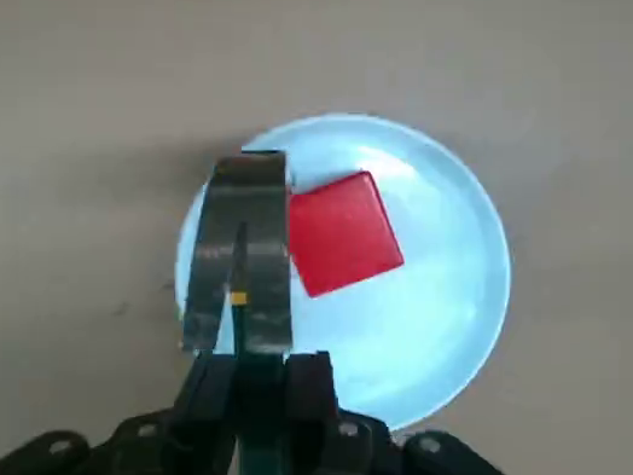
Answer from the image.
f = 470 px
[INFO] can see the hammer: no
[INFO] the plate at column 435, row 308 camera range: 28.0cm
